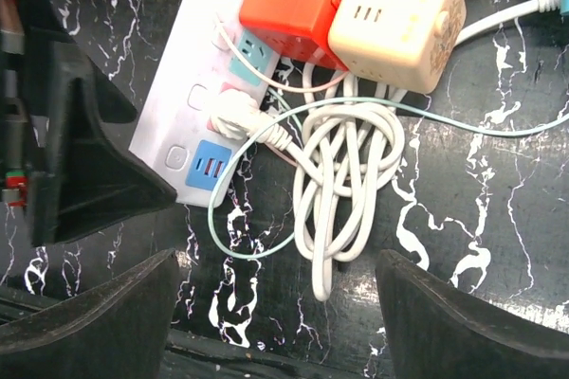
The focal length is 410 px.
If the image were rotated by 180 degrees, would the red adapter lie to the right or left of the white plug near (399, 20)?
right
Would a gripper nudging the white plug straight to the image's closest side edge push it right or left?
right
